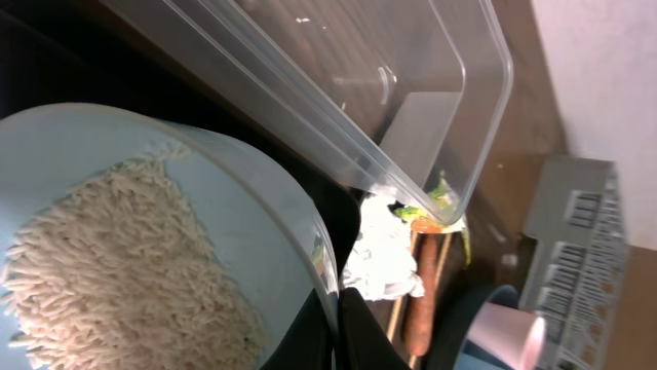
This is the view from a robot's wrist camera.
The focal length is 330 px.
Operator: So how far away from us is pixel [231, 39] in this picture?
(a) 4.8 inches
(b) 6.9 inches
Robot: a
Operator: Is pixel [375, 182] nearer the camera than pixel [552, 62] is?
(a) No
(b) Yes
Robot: b
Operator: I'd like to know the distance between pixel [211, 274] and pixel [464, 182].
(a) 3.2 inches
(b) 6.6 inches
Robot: b
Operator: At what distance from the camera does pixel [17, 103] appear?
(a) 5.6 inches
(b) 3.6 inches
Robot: a
